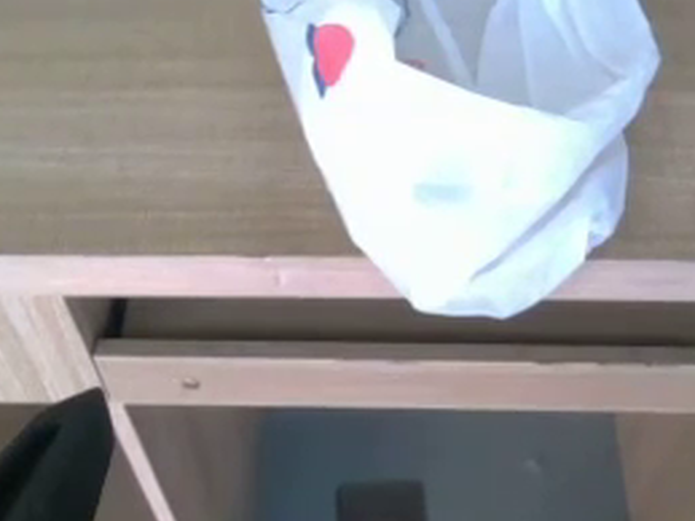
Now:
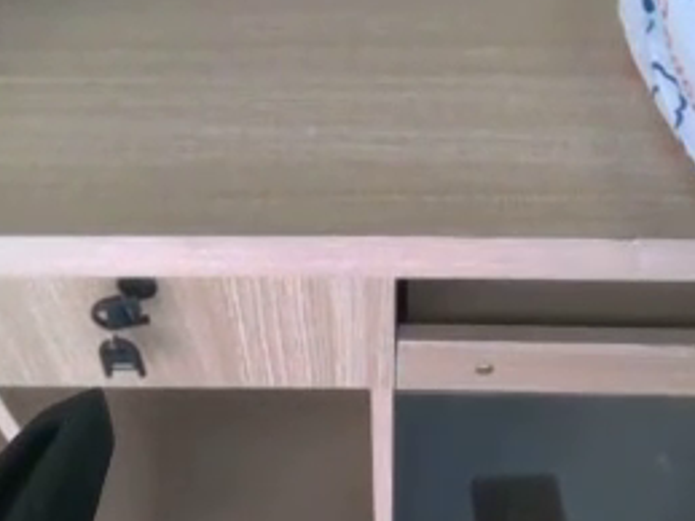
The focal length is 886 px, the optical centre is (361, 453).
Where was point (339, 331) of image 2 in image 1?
[30, 347]
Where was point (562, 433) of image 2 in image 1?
[432, 440]
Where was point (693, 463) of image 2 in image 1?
[562, 469]
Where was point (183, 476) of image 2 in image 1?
hidden
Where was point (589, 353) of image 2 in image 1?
[288, 367]
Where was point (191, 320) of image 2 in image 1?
out of view
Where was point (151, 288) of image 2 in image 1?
out of view
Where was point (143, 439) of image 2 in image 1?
out of view
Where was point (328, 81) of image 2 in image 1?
[13, 98]
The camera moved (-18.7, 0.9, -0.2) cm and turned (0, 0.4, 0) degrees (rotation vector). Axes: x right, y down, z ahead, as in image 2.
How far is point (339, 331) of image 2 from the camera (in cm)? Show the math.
Match in image 1: (30, 347)
Lens distortion: small
Without the rotation = (30, 347) rotated by (0, -0.4, 0) degrees = (23, 347)
Parallax in x = 23 - 339 = -316 px
Pixels from centre = 23 - 361 = -338 px
Depth = (focal length * move right - pixels from centre * move ahead) / parallax = (886 * (-18.7) - (-338) * (-0.2)) / (-316) = (-16568.2 - 67.6) / (-316) = -16635.8 / (-316) = 52.6 cm
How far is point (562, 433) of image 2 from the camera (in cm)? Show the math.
Match in image 1: (432, 440)
Lens distortion: small
Without the rotation = (432, 440) rotated by (0, -0.4, 0) degrees = (426, 440)
Parallax in x = 426 - 562 = -136 px
Pixels from centre = 426 - 361 = 65 px
Depth = (focal length * move right - pixels from centre * move ahead) / parallax = (886 * (-18.7) - 65 * (-0.2)) / (-136) = (-16568.2 - (-13)) / (-136) = -16555.2 / (-136) = 121.7 cm
